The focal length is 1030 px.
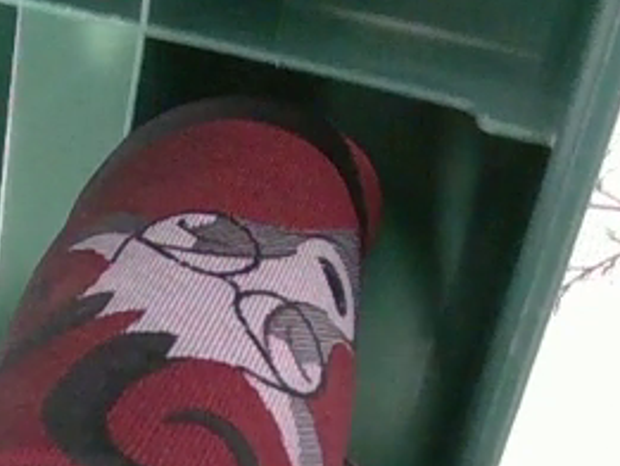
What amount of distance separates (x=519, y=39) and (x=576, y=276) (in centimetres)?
4.7

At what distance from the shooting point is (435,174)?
0.196 metres

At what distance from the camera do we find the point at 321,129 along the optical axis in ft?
0.499

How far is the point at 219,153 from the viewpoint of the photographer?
0.442ft

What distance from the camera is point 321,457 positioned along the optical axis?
103mm

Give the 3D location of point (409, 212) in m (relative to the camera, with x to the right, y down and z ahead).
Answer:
(0.018, -0.003, 0.199)

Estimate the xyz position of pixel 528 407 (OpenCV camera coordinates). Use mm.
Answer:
(44, 36, 217)

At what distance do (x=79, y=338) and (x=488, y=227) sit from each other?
0.108 meters

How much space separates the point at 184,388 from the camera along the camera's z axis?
0.323ft

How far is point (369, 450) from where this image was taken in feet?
0.679

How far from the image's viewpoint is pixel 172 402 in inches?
3.82

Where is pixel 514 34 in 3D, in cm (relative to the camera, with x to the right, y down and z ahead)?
(3.6, -3.6, 19.8)

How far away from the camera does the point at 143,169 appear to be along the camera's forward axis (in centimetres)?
13.1

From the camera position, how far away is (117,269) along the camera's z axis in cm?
11.1

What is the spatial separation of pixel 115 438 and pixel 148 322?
0.016 meters
